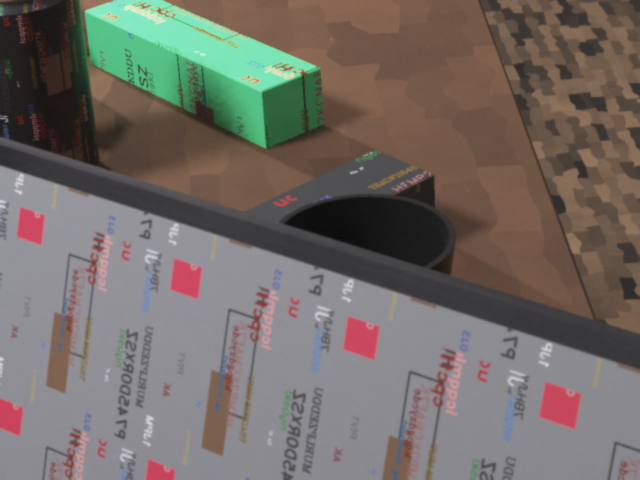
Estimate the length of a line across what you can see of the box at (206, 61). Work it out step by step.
Real span ≈ 6.0 cm
Endpoints: (186, 109), (222, 26)
Span in pixels = √((222 − 186)² + (109 − 26)²) = 90 px
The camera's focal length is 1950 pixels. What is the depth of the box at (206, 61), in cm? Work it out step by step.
Depth = focal length × real span ÷ span in pixels = 1950 × 6.0 ÷ 90 = 130.0 cm
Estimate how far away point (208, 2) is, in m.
1.380
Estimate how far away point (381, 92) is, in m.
1.230
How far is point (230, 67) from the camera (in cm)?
118.2
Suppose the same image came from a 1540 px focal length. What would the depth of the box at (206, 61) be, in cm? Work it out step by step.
Depth = focal length × real span ÷ span in pixels = 1540 × 6.0 ÷ 90 = 102.7 cm
